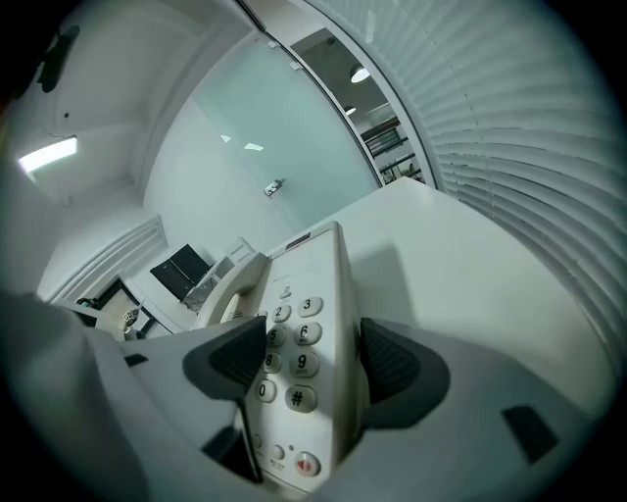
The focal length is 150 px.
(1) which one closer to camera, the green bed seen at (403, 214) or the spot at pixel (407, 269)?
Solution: Green bed not found.
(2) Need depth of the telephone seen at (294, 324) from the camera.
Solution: About 0.104 m.
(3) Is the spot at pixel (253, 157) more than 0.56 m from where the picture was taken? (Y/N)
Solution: Y.
